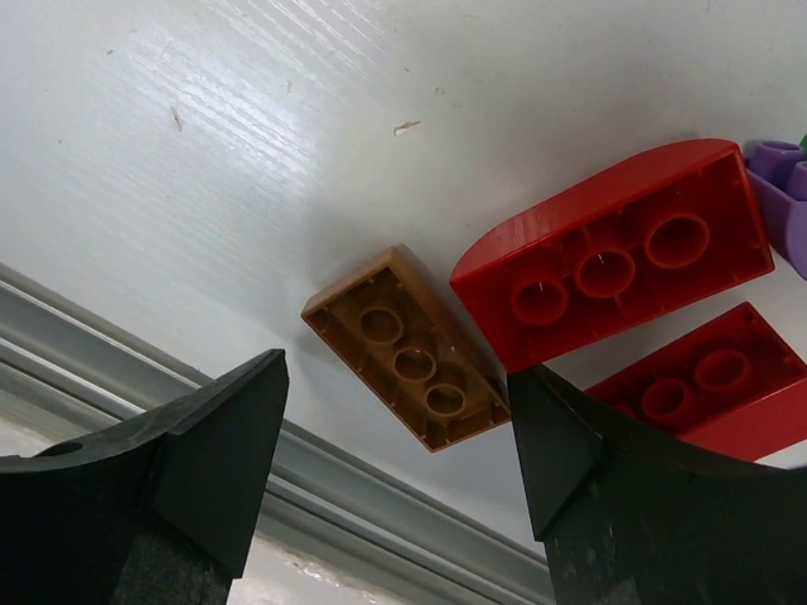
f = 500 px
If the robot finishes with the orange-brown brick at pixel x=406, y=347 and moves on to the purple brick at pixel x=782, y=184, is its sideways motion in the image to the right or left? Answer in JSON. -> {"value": "right"}
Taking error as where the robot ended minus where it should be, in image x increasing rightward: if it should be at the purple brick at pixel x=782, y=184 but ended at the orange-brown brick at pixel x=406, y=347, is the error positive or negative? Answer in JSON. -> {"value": "negative"}
